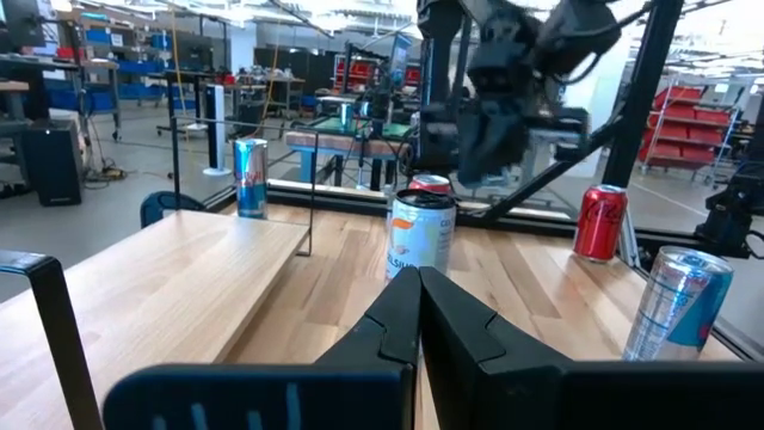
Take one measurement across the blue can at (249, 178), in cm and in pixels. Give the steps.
Physical size ≈ 5.2 cm
Endpoints: (235, 178), (266, 178)
Size in the image = 266 − 235 = 31 px
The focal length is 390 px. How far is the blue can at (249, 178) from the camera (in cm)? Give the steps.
Depth = focal length × physical size / size in the image = 390 × 5.2 / 31 = 65.4 cm
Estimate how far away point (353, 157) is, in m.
1.905
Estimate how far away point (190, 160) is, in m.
4.802
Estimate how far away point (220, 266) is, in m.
0.421
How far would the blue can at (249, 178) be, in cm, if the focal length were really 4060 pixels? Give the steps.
Depth = focal length × physical size / size in the image = 4060 × 5.2 / 31 = 681.0 cm
